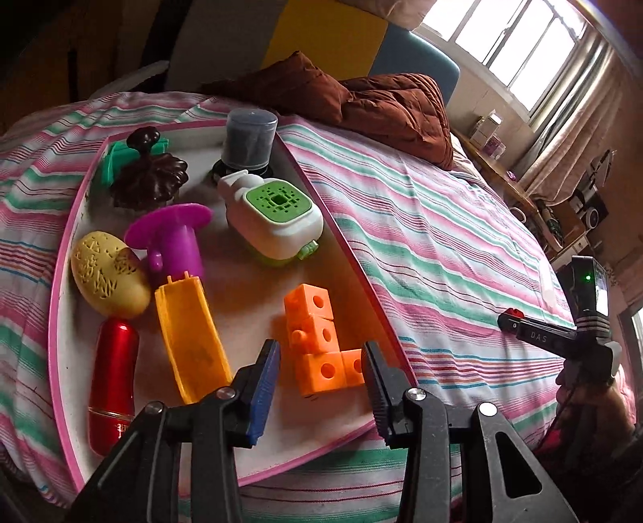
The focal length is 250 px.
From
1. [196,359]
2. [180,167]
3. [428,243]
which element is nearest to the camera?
[196,359]

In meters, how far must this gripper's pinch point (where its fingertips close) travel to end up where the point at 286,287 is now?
0.049

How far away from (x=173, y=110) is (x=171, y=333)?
35.0 centimetres

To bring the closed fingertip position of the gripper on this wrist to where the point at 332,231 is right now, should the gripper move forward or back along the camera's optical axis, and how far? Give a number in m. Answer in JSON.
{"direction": "forward", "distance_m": 0.040}

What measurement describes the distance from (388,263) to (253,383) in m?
0.169

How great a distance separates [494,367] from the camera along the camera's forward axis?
20.1cm

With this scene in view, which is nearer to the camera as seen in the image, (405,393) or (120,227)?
(405,393)

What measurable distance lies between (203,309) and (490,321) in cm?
29.2

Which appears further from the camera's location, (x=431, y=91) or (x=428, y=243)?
(x=431, y=91)

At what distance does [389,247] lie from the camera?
0.756 feet

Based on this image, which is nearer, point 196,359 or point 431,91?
point 196,359

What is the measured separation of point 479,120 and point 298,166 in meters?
1.429

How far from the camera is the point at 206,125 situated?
0.677 ft

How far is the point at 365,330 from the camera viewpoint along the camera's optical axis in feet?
0.495

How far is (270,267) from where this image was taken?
0.546 ft

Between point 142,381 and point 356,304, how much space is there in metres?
0.137

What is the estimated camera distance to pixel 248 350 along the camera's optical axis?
5.22 inches

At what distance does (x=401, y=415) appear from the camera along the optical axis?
0.071 metres

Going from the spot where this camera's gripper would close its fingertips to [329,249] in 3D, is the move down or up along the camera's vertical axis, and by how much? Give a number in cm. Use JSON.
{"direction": "up", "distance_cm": 5.7}

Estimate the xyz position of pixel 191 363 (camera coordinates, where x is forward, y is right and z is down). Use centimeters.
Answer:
(9.6, -5.7, 3.7)

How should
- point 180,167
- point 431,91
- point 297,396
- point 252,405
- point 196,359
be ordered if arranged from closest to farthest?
point 252,405
point 196,359
point 297,396
point 180,167
point 431,91

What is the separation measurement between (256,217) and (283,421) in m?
0.114

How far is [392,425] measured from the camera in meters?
0.067

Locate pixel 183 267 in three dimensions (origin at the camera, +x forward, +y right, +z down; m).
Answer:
(0.116, -0.071, -0.007)

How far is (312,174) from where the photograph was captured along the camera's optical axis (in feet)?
0.779

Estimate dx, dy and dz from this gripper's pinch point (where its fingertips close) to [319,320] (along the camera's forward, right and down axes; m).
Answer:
(0.001, 0.001, -0.014)

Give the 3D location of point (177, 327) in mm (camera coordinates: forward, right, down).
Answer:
(98, -65, 21)
